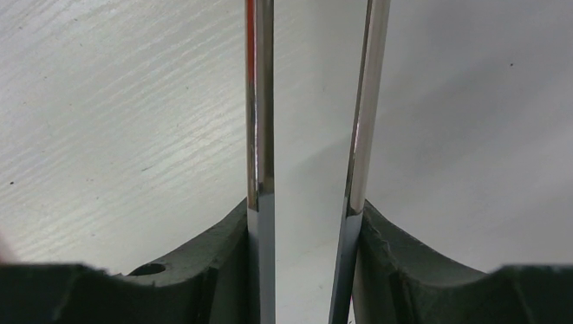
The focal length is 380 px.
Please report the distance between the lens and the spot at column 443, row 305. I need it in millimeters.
It's 46 mm away.
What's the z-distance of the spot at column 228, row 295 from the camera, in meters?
The camera is 0.078 m from the spot at column 228, row 295.
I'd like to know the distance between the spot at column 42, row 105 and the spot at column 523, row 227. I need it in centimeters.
Roughly 24.9 cm in a straight line.
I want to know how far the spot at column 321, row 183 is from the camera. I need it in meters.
Looks like 0.189 m.
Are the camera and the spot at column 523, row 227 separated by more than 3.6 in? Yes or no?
Yes.
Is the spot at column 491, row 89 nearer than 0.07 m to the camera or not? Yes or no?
No.
